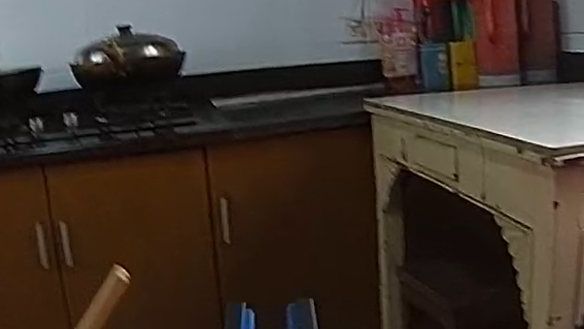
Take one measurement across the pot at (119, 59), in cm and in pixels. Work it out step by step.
Real size: about 28.4 cm
Edges: (72, 60), (181, 49)
Apparent size = sqrt((181 - 72)^2 + (60 - 49)^2) = 110 px
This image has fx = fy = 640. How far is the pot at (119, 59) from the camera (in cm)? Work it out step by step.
Distance = focal length * real size / apparent size = 640 * 28.4 / 110 = 165.2 cm
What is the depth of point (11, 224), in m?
1.37
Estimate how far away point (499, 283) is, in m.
1.18
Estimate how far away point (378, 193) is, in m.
1.45
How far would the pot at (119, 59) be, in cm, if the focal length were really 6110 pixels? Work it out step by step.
Distance = focal length * real size / apparent size = 6110 * 28.4 / 110 = 1577.5 cm
